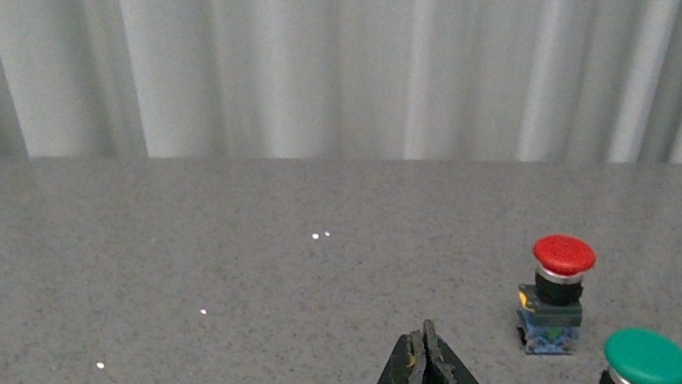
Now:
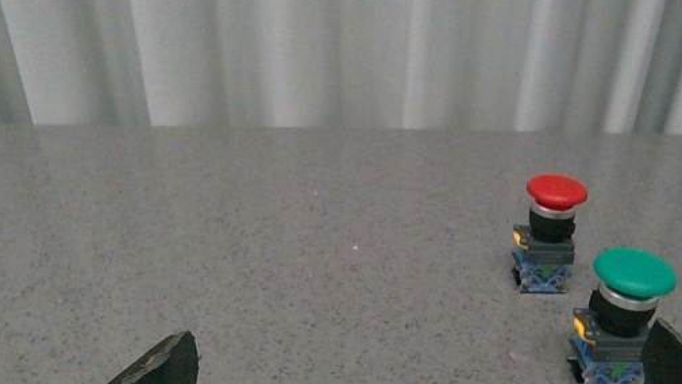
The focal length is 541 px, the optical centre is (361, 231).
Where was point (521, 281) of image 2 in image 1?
[527, 342]
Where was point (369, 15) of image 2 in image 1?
[369, 46]
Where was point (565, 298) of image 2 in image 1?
[572, 359]
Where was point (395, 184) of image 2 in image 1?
[396, 225]
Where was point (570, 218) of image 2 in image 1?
[577, 282]
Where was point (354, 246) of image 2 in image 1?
[355, 300]
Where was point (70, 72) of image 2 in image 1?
[66, 104]
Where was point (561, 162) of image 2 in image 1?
[565, 198]
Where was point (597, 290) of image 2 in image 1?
[607, 372]
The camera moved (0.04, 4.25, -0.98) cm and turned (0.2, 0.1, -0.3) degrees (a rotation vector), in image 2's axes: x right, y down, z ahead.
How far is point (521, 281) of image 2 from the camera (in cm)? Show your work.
In image 1: (527, 342)
Lens distortion: small
Without the rotation = (527, 342) rotated by (-0.2, -0.1, 0.3) degrees = (525, 345)
Shift in y = 345 - 281 = 64 px
Pixels from centre = 345 - 231 = 114 px
Depth = (focal length * move down - pixels from centre * move ahead) / shift = (541 * 4.25 - 114 * (-0.98)) / 64 = (2299.25 - (-111.72)) / 64 = 2410.97 / 64 = 37.7 cm
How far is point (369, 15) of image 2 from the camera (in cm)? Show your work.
In image 1: (369, 46)
Lens distortion: small
Without the rotation = (369, 46) rotated by (-0.2, -0.1, 0.3) degrees = (369, 48)
Shift in y = 48 - 15 = 33 px
Pixels from centre = 48 - 231 = -183 px
Depth = (focal length * move down - pixels from centre * move ahead) / shift = (541 * 4.25 - (-183) * (-0.98)) / 33 = (2299.25 - 179.34) / 33 = 2119.91 / 33 = 64.2 cm
